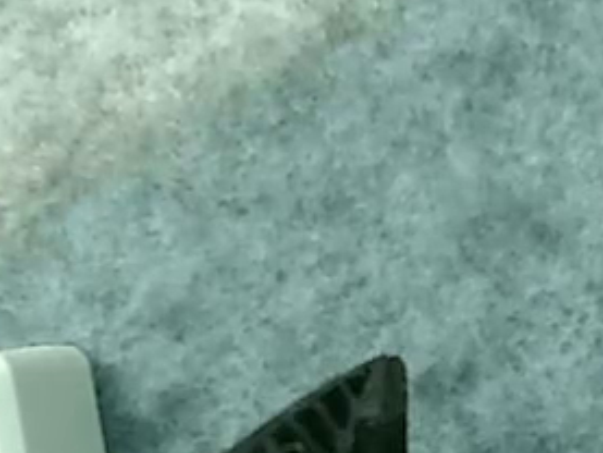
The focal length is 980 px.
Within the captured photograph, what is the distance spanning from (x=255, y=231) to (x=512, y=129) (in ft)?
0.129

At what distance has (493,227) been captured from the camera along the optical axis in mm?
133

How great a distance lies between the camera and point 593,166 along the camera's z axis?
130 millimetres

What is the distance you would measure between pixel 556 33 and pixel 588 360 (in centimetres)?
4.5

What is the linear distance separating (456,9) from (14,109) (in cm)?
6.7

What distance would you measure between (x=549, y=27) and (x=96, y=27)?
0.066 metres

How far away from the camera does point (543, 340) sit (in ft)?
0.429

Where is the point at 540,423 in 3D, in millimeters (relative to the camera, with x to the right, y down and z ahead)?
(32, 27, 130)

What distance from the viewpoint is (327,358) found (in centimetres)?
13.9

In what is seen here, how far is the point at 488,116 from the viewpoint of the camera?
13.4 cm

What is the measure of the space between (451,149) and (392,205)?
0.011 metres

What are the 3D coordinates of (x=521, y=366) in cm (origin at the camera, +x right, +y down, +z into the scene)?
(3.0, 1.9, 13.1)

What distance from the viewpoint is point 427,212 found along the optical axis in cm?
13.6

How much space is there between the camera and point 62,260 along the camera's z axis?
0.496ft

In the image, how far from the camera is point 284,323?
141mm

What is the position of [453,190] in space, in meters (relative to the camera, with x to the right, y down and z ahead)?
(0.021, -0.005, 0.135)

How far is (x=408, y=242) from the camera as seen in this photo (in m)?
0.137

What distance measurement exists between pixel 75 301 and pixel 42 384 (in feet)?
0.054
